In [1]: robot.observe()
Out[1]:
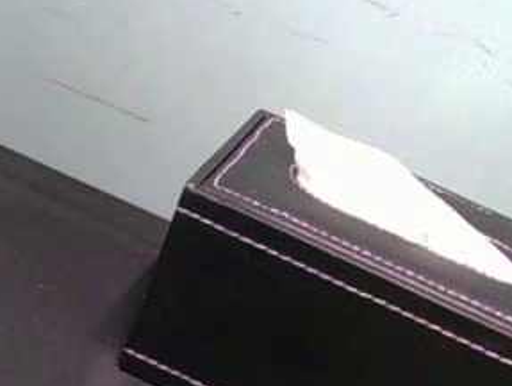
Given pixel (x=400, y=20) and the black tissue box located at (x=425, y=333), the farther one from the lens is pixel (x=400, y=20).
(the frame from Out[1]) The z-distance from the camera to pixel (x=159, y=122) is 696 millimetres.
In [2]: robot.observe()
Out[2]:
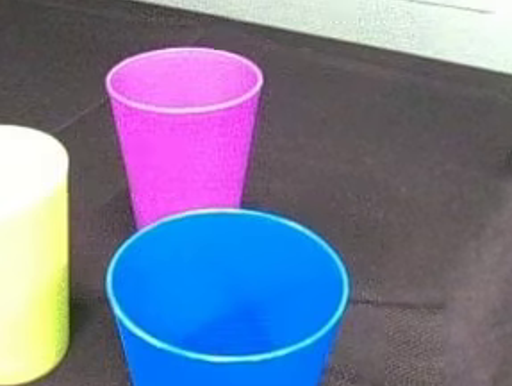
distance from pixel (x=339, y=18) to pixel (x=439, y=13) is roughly 112 millimetres
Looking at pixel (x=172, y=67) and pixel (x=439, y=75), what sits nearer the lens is pixel (x=172, y=67).
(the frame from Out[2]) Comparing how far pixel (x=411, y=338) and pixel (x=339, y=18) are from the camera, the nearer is pixel (x=411, y=338).
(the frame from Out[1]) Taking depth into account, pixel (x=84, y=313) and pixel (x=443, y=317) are 164 millimetres apart.
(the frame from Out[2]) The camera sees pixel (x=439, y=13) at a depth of 785 millimetres.
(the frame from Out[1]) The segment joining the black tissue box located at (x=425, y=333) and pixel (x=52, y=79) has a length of 543 millimetres.
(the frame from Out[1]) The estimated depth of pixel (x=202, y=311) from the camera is 281 millimetres.
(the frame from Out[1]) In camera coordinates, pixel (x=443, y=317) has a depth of 258 millimetres.
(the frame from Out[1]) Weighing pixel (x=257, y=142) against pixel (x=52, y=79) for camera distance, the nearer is pixel (x=257, y=142).
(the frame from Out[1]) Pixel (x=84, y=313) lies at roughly 327 millimetres from the camera.
